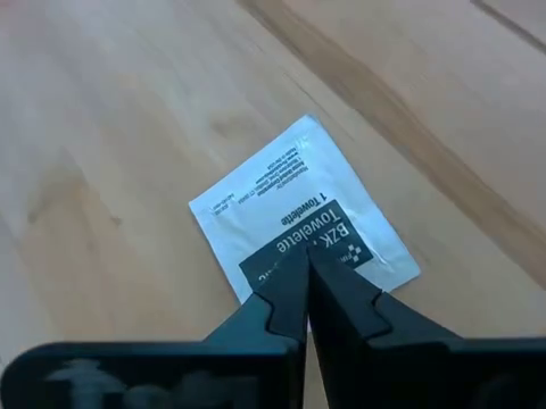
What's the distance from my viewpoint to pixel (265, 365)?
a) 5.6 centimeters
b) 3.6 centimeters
b
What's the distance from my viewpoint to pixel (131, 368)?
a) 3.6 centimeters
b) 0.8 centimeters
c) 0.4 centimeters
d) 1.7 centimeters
a
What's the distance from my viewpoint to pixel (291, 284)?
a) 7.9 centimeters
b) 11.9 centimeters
a
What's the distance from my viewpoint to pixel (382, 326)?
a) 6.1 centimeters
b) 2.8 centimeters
a
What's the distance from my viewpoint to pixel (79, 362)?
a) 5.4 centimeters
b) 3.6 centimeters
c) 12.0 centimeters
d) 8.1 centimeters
b
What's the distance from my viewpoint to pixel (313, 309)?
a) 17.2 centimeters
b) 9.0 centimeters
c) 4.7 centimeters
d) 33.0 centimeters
b
